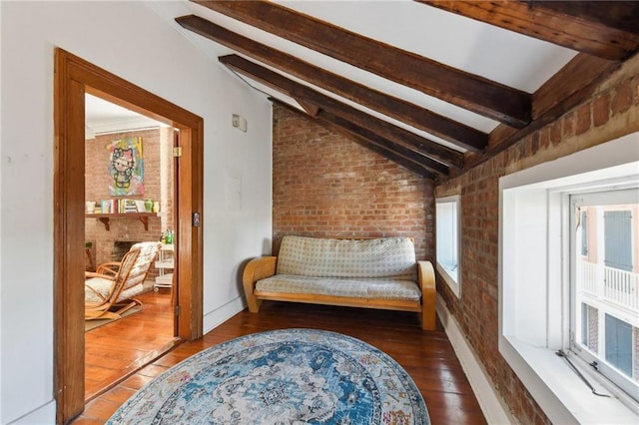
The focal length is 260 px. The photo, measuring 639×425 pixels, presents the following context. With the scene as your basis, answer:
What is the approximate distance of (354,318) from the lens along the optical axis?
2.99 m

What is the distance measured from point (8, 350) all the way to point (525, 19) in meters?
2.41

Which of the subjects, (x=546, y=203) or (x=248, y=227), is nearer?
(x=546, y=203)

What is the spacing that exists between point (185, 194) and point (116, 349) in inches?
57.4

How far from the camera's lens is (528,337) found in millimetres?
1297

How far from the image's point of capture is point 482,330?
1682 mm

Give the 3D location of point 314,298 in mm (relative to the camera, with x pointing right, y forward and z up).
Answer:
(-60, 2893, -947)

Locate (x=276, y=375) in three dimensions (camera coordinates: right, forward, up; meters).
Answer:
(-0.30, 1.85, -1.15)

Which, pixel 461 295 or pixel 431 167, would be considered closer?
pixel 461 295

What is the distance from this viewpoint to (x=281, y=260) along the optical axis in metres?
3.62

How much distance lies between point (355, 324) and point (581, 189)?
7.42ft

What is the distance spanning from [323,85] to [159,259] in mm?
3891

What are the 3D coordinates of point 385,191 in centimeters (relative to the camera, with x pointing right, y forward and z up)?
(95, 376, 31)

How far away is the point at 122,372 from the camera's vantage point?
1.93 metres

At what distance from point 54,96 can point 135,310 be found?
2.68 meters

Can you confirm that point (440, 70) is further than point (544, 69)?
Yes

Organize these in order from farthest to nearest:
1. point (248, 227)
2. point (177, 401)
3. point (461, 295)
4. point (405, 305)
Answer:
point (248, 227), point (405, 305), point (461, 295), point (177, 401)

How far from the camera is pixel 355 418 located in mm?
1472

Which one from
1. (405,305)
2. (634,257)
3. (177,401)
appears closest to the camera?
(634,257)

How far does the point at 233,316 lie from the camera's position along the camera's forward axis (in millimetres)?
3031

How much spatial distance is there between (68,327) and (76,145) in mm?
1048

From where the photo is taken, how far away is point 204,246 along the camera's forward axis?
2.59m

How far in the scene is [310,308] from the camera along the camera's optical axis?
333cm
